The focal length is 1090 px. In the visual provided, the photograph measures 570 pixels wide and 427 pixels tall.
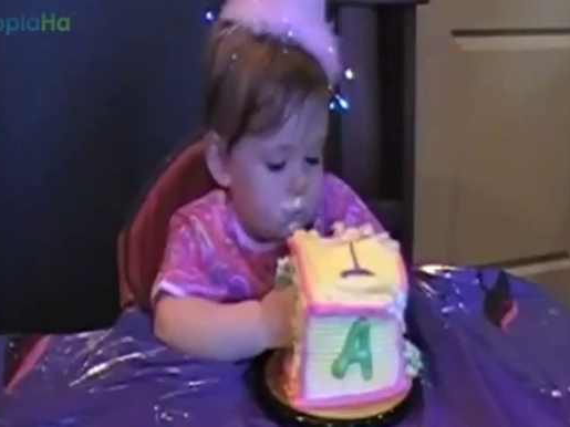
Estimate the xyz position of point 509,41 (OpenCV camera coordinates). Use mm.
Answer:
(451, -345, 2174)

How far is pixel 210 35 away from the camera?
1.02 metres

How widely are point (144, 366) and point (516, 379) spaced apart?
322 mm

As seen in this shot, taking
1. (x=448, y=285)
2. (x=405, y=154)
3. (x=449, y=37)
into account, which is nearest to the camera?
(x=448, y=285)

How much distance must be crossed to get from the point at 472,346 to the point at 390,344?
156 mm

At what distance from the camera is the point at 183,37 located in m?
1.67

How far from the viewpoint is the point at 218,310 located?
3.06ft

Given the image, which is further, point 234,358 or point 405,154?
point 405,154

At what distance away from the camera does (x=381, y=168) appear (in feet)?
5.08

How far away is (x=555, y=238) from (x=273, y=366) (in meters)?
1.57

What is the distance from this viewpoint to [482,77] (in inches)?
85.6

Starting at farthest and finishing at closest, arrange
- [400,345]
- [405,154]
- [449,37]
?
[449,37], [405,154], [400,345]

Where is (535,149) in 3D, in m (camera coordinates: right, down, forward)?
(0.53, -0.13, 2.29)

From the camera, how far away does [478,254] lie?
7.66 feet

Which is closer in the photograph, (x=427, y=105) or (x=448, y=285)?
(x=448, y=285)

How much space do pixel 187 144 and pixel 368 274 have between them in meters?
0.41

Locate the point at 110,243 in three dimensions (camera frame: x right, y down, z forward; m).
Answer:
(-0.28, 0.05, 1.73)

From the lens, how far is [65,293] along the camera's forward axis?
5.72 ft

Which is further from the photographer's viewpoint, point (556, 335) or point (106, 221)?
point (106, 221)

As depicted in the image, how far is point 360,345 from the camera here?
84cm

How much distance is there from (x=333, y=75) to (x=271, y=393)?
11.5 inches

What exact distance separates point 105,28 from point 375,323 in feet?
3.13

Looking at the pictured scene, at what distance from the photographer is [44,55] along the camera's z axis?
1652mm
